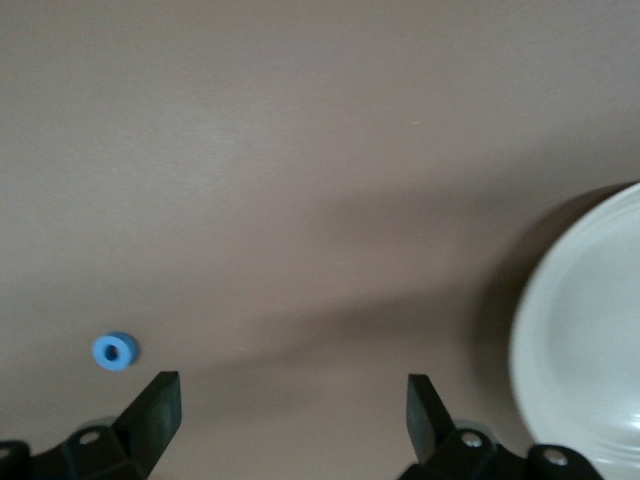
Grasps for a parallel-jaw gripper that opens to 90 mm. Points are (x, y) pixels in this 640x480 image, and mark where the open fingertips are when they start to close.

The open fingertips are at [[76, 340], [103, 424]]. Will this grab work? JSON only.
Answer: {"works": false, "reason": "misses"}

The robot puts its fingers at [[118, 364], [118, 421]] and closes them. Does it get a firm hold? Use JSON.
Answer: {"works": false, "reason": "finger_hits_object"}

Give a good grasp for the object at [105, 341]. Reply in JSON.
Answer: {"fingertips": [[95, 321], [142, 376]]}

